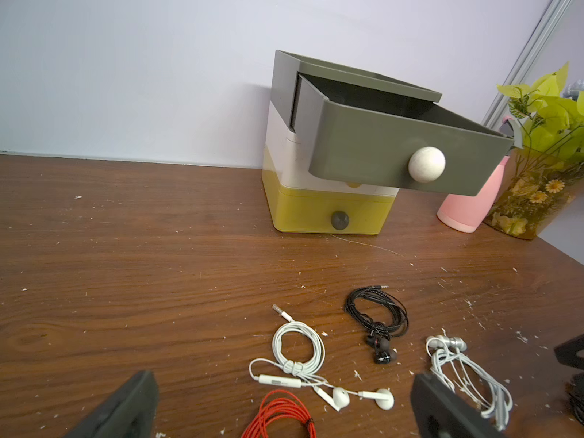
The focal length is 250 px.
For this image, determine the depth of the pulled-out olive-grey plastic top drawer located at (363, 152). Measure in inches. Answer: 8.9in
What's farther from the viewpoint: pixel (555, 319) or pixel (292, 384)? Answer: pixel (555, 319)
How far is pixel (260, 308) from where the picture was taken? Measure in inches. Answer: 10.7in
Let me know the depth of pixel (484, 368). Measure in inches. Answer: 10.5in
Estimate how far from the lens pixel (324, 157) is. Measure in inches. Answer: 8.9in
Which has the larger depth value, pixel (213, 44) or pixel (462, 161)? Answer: pixel (213, 44)
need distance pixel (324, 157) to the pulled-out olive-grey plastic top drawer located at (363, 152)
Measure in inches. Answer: 1.4in
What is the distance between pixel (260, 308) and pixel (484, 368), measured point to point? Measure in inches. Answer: 10.2in
